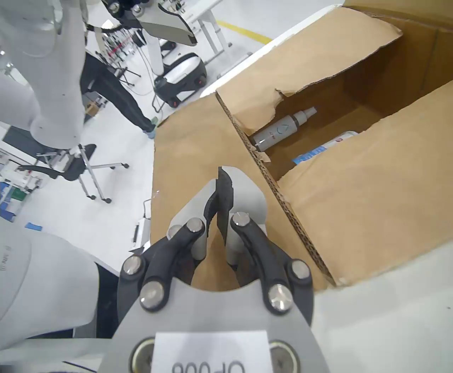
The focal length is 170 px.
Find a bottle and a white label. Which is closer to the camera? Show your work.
Bottle: pixel (287, 126), depth: about 31.6 cm
White label: pixel (231, 351), depth: about 4.5 cm
Comparison: 4.5 < 31.6
Closer to the camera: white label
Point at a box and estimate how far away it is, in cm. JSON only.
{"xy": [368, 205], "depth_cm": 10.9}
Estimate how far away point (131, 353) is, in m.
0.046
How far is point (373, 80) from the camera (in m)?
0.266
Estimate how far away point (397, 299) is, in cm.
17.1
